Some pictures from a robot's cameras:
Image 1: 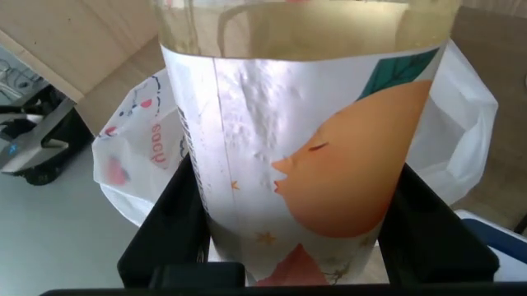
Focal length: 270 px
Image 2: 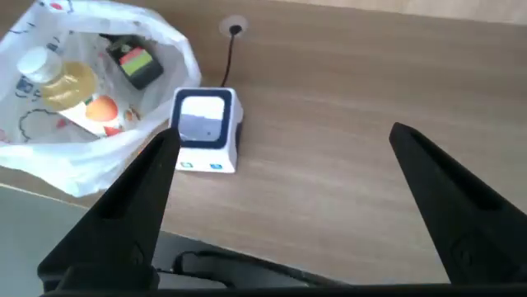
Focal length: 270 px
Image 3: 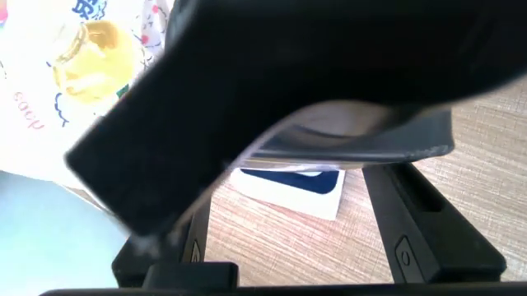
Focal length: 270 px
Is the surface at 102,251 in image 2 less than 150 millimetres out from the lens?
Yes.

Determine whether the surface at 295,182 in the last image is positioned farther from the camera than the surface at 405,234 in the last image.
Yes.

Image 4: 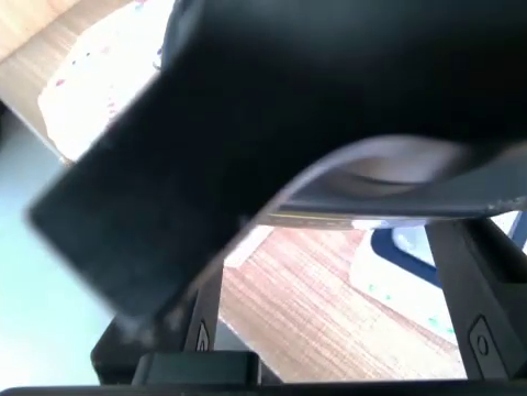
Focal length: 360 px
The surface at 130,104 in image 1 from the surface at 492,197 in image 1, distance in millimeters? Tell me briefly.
Roughly 323 millimetres.

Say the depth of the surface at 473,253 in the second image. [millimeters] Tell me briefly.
Estimated at 73 millimetres.

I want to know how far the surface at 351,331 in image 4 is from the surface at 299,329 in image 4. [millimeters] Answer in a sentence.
My estimate is 38 millimetres.

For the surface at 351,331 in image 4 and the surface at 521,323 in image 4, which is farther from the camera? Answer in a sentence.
The more distant is the surface at 351,331 in image 4.

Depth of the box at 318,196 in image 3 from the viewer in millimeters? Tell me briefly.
249 millimetres, roughly.

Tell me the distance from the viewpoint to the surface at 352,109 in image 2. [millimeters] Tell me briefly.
Looks like 426 millimetres.

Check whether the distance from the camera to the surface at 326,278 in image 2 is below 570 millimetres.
Yes.

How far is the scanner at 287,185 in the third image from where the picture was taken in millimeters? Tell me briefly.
Roughly 257 millimetres from the viewpoint.

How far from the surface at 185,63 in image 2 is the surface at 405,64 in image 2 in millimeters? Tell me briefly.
380 millimetres or so.

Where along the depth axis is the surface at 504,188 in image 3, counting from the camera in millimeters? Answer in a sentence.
The surface at 504,188 in image 3 sits about 222 millimetres away.

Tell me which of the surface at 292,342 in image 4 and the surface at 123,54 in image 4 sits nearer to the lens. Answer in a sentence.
The surface at 292,342 in image 4 is closer to the camera.

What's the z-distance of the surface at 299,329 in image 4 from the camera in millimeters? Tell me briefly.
Depth: 264 millimetres.

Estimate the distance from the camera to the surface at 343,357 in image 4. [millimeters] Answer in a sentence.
The surface at 343,357 in image 4 sits about 247 millimetres away.

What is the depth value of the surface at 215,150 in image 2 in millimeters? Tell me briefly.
Depth: 347 millimetres.

